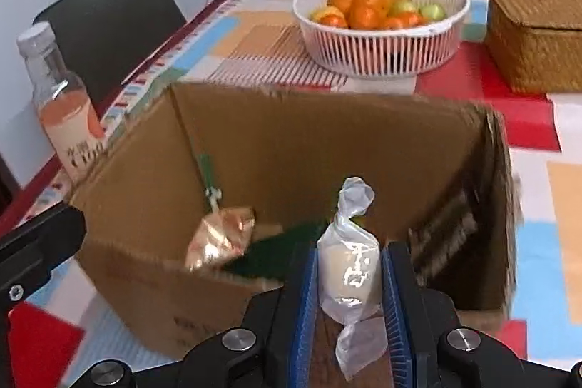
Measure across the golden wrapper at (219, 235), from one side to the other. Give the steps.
True size ≈ 4.1 cm
Edges: (216, 209), (223, 264)
Apparent size = √((223 - 216)² + (264 - 209)²) = 55 px
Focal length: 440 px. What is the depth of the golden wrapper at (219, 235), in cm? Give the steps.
Depth = focal length · true size / apparent size = 440 · 4.1 / 55 = 32.8 cm
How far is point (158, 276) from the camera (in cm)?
18.5
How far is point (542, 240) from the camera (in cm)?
35.3
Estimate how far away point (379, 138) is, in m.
0.288
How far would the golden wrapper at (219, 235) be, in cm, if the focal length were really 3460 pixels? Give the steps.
Depth = focal length · true size / apparent size = 3460 · 4.1 / 55 = 257.9 cm
